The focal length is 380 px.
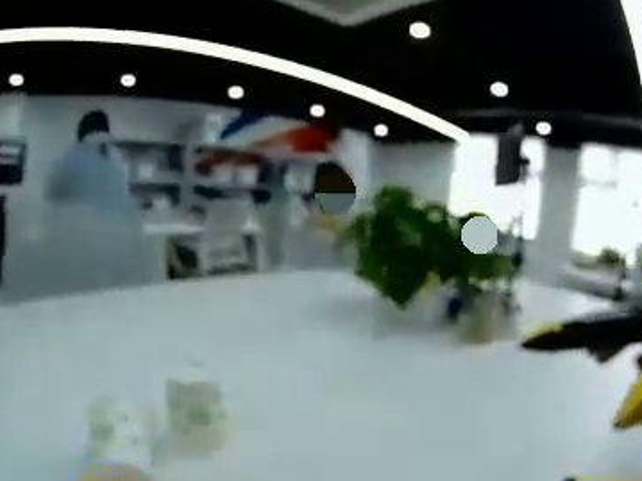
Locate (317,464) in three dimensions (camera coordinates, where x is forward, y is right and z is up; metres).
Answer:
(0.329, -0.005, -0.218)

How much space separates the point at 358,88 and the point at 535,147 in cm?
282.8

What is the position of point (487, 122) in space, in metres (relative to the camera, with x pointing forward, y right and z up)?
(5.380, 2.521, 1.955)

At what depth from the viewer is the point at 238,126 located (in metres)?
5.54

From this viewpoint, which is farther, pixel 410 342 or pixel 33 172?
pixel 33 172

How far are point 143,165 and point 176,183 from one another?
0.53 m

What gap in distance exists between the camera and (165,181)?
485.9cm

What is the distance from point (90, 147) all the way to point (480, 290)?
88.75 inches

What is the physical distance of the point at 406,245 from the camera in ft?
2.37

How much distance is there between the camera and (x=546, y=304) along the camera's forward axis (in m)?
1.21

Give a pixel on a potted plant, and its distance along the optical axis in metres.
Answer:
(426, 251), 0.751 metres

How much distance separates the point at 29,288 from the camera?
80.5cm

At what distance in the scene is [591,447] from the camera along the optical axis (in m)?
0.34

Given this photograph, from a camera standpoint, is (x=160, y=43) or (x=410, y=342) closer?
(x=410, y=342)

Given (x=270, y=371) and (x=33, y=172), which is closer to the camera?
(x=270, y=371)

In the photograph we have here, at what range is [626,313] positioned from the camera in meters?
0.26

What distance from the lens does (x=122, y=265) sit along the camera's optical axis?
100.4 cm

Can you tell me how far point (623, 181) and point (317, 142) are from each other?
4.82m
